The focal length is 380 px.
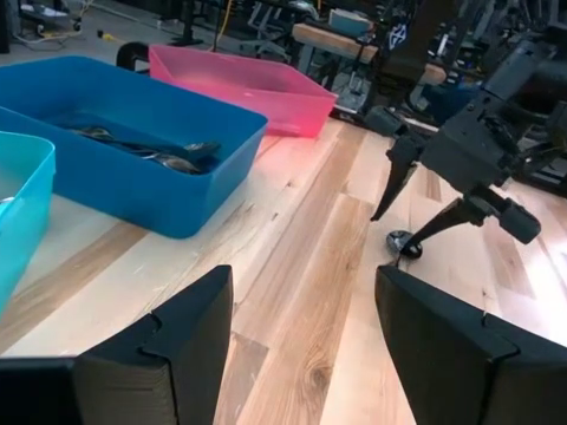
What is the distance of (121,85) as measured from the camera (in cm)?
44.5

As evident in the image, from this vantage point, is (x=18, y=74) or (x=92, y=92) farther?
(x=92, y=92)

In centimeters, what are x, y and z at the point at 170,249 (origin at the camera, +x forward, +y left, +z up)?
(30.2, 9.0, -3.0)

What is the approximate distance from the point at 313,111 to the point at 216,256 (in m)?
0.335

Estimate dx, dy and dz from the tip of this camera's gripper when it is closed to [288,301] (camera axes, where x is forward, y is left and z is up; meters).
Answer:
(0.179, 0.002, -0.047)

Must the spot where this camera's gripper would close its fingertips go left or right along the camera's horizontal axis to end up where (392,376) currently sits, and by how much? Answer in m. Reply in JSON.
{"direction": "right", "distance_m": 0.067}

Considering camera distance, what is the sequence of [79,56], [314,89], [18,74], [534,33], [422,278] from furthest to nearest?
1. [314,89]
2. [79,56]
3. [18,74]
4. [422,278]
5. [534,33]

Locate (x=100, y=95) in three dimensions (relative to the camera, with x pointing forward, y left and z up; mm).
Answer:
(457, 222, 143)

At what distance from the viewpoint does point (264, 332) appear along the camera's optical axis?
258 millimetres

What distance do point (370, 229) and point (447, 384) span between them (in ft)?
1.133

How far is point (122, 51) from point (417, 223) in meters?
0.560

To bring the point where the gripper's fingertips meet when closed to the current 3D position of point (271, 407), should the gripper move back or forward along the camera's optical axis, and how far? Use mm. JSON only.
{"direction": "forward", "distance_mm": 105}

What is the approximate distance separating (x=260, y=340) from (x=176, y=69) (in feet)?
1.707

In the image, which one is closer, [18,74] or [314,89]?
[18,74]

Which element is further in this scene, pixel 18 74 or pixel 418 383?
pixel 18 74

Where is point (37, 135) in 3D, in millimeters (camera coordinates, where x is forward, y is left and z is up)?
(283, 187, 59)

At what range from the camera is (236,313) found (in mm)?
266

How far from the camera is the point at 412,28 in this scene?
59.8 cm

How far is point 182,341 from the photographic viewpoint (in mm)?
63

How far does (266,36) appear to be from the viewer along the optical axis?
428.9 centimetres

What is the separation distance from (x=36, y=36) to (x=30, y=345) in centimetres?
402.1

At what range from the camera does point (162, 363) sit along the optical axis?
0.184 ft

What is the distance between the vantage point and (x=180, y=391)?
0.062m

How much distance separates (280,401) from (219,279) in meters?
0.156

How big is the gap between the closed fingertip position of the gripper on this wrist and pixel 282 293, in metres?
0.190

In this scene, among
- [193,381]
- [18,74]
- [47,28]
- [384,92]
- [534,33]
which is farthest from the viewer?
[47,28]

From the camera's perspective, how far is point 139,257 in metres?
0.285
